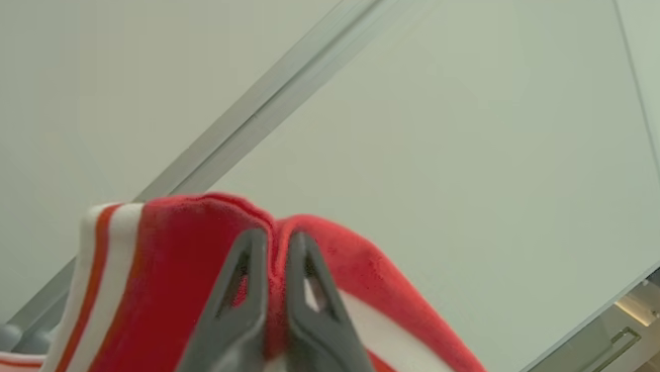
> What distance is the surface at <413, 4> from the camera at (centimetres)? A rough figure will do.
67 centimetres, roughly.
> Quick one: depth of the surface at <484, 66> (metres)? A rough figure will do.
I'd estimate 0.77 metres.
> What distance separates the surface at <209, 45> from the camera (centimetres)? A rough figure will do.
I'd say 59 centimetres.
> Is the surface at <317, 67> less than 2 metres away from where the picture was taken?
yes
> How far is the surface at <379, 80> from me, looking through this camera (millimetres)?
Somewhere near 711 millimetres.
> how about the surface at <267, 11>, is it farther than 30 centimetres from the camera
yes
